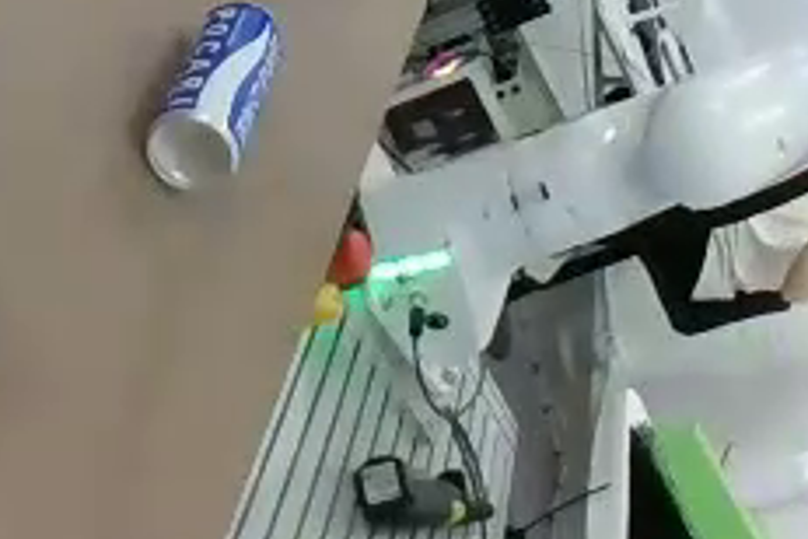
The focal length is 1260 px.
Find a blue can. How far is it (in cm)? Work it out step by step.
Position in the image: (204, 131)
Edges: (180, 78), (258, 118)
Span in the image = √((258 - 180)² + (118 - 78)²) = 88 px
True span ≈ 4.9 cm
Distance = focal length × true span / span in the image = 1260 × 4.9 / 88 = 70.2 cm
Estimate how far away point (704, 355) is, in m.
3.25
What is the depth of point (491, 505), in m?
1.19
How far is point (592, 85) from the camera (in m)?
2.71
